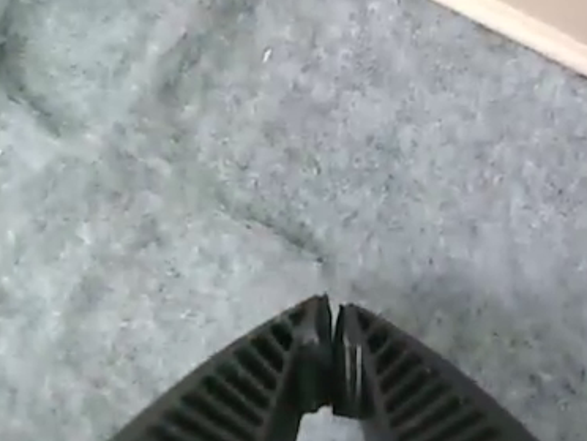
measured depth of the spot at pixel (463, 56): 162 mm
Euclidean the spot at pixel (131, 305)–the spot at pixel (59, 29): 64 mm
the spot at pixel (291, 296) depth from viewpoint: 154 mm
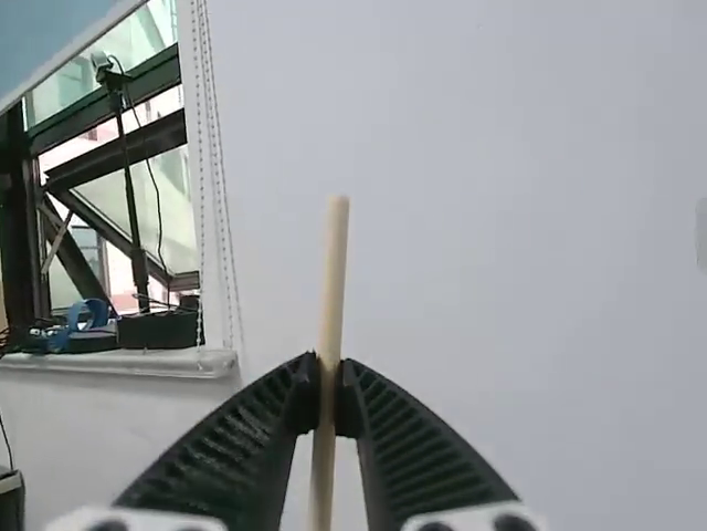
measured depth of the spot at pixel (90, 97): 1221 mm
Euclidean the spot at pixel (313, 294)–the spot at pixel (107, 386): 451 mm
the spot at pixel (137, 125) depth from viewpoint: 1130 mm
